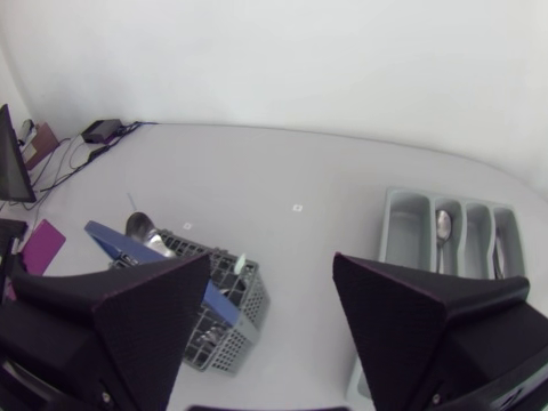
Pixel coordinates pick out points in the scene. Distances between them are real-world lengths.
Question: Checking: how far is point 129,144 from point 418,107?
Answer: Looks like 95.9 centimeters.

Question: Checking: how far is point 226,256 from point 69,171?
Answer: Looks like 98.0 centimeters.

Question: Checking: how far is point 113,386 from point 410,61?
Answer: Looks like 63.8 centimeters.

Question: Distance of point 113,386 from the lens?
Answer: Close to 4.3 centimeters.

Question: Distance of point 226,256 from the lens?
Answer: Maybe 33.0 centimeters.

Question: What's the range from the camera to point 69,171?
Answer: Roughly 84.5 centimeters from the viewpoint.

